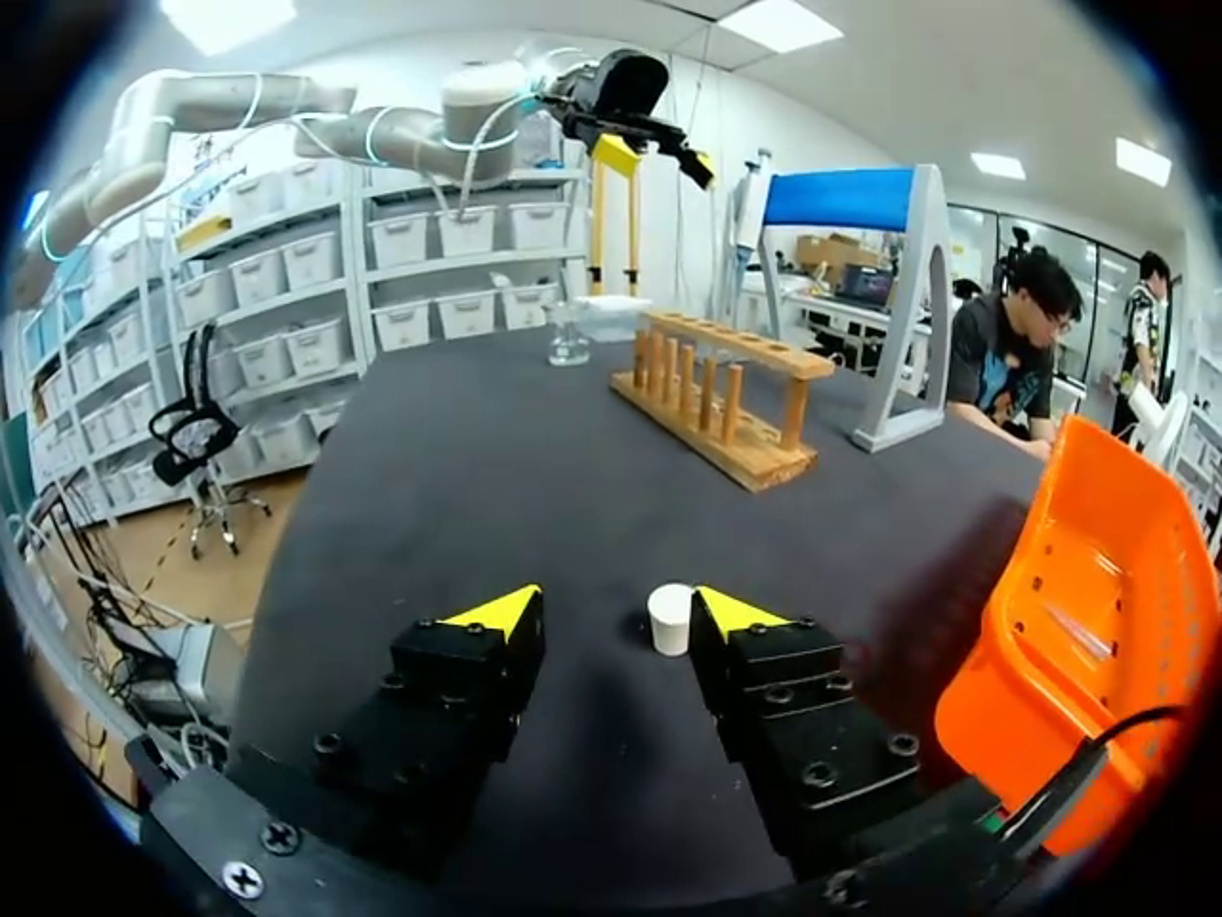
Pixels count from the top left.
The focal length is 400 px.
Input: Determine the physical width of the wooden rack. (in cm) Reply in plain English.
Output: Somewhere near 9.9 cm.
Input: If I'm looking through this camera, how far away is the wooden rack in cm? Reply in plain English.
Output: Roughly 27.9 cm from the viewpoint.
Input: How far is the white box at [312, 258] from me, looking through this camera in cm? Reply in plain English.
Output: 131.0 cm or so.
